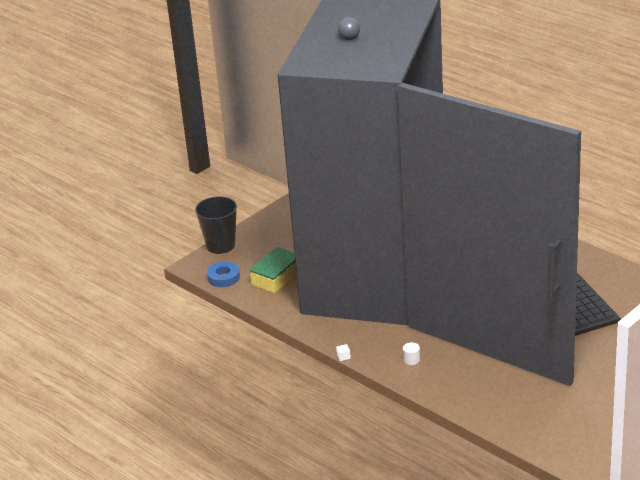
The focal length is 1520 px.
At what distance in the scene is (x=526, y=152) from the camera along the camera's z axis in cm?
266.2

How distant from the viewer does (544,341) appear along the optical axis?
286.4 cm

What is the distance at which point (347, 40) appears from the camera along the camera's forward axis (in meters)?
2.93

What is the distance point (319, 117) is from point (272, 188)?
2033mm

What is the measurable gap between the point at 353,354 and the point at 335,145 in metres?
0.43

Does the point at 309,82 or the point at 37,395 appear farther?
the point at 37,395

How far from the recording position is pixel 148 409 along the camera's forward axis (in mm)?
4010

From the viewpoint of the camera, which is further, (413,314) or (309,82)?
(413,314)

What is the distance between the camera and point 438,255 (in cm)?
291.8

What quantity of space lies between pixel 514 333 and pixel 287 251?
0.59m

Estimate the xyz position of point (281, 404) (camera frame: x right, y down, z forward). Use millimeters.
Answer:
(-101, 431, 3989)

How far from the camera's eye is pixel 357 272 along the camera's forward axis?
3037 millimetres

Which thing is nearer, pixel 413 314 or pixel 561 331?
pixel 561 331

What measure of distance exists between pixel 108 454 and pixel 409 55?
1.52m

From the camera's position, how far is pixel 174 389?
4.07 m

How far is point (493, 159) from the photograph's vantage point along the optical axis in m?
2.71

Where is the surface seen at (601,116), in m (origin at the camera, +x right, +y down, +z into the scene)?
(0.946, -0.415, 5.119)
